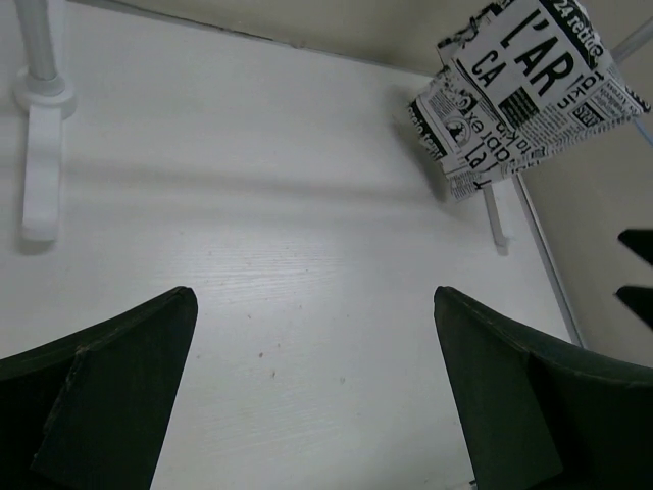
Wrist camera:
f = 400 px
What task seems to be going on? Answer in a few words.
Unclear; perhaps approaching the newspaper-print item.
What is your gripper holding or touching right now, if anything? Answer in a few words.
Nothing, the jaws are empty.
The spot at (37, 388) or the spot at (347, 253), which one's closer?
The spot at (37, 388), it seems.
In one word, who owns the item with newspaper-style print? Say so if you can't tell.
Unknown
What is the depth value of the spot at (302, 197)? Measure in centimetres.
The spot at (302, 197) sits about 57 centimeters away.
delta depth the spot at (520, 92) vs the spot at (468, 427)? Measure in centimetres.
About 42 centimeters.
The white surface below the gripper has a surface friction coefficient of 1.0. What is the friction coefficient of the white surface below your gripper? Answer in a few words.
1.0
